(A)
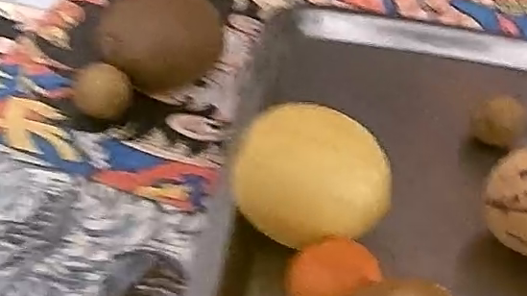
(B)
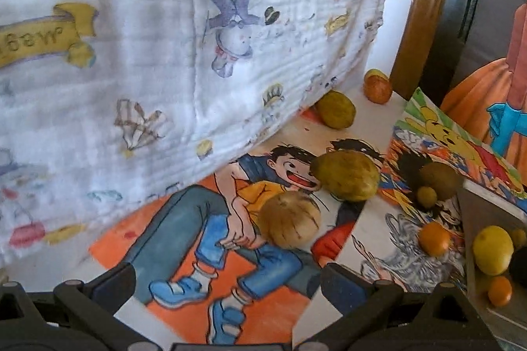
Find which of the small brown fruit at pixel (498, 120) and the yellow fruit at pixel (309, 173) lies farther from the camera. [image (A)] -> the small brown fruit
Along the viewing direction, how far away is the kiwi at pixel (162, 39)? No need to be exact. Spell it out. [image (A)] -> three hundred thirty-six millimetres
